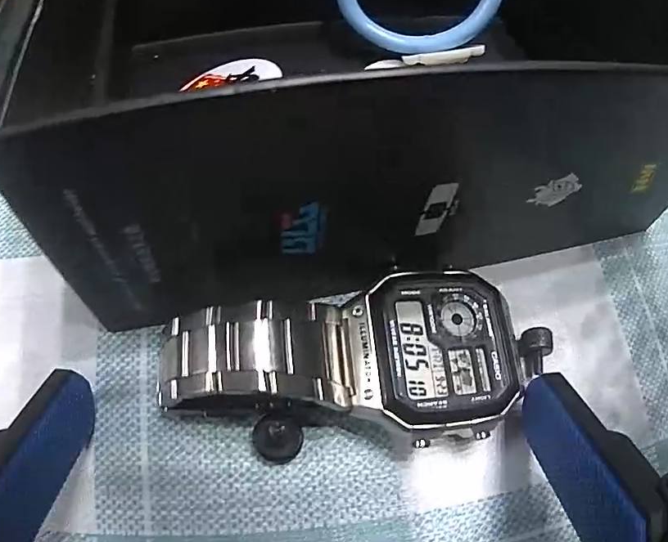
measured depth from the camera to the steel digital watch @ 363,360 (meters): 0.108
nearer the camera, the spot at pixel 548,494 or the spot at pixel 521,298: spot at pixel 548,494
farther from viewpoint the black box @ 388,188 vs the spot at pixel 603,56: spot at pixel 603,56
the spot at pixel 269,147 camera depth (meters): 0.074
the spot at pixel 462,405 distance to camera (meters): 0.105
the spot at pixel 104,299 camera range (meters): 0.103
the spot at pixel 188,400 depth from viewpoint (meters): 0.100
